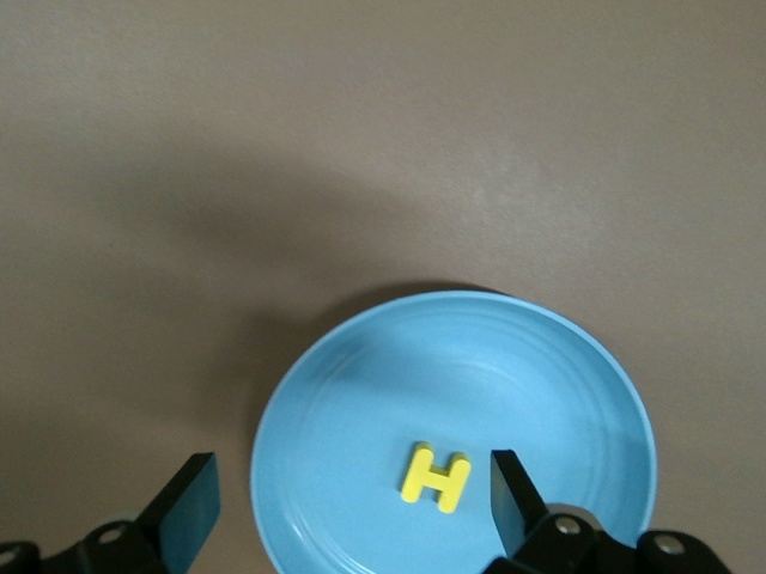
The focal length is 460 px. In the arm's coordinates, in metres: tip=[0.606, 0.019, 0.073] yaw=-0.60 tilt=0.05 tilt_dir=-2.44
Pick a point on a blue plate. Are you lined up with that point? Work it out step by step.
Blue plate: at (472, 373)
Where the gripper would land: (364, 383)
Error right in the picture ≈ 0.054 m
Error up in the picture ≈ 0.004 m
Picture right, in the arm's axes = (cos(yaw), sin(yaw)) = (cos(-0.60), sin(-0.60)) = (0.825, -0.565)
Picture up, in the arm's axes = (-sin(yaw), cos(yaw)) = (0.565, 0.825)
Move = error right · picture right + error up · picture up = 0.054 · (0.825, -0.565) + 0.004 · (0.565, 0.825) = (0.047, -0.027) m
Goal = tip + move = (0.606, 0.019) + (0.047, -0.027) = (0.653, -0.008) m
Distance to move = √(0.047² + (-0.027)²) = 0.054 m
Lined up (within 0.02 m)? 0.054 ≥ 0.02, so no
